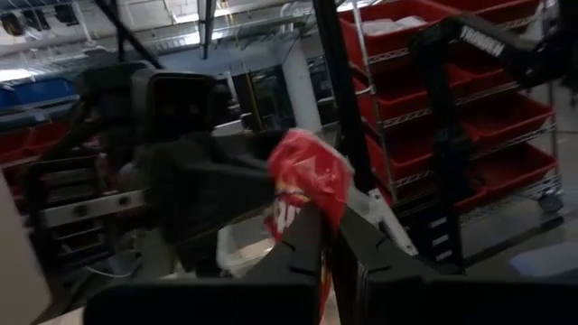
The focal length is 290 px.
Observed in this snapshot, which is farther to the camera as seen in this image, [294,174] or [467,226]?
[467,226]

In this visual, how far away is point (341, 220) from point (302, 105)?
4.581 metres

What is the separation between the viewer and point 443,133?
0.702m

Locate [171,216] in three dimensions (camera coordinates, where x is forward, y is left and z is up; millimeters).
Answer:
(168, 69, -30)

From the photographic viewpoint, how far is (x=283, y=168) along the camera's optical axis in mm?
114

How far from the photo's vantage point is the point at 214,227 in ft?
0.528

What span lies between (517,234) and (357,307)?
7.141 feet

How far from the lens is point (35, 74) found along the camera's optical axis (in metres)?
3.421

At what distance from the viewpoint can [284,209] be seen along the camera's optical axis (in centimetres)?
11.0

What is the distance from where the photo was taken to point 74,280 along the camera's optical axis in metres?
2.514

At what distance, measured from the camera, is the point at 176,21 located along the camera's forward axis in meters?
3.861

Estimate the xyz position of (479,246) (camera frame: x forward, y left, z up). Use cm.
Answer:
(171.8, -111.6, -48.0)

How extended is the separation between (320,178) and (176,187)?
10.5 cm

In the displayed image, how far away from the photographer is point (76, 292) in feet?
7.837

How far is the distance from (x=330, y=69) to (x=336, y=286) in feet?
1.722

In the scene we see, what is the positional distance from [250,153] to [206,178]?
51 millimetres

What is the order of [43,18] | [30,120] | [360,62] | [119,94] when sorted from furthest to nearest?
1. [43,18]
2. [30,120]
3. [360,62]
4. [119,94]

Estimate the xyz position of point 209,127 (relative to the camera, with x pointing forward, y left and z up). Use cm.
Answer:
(22.8, 6.3, 2.9)

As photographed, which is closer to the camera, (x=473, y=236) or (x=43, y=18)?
(x=473, y=236)

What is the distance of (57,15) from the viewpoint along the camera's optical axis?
345.6cm

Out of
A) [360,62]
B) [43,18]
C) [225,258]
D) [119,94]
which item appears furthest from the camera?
[43,18]

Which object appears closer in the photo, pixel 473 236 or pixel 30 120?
pixel 473 236

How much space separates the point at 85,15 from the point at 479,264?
468.7 centimetres
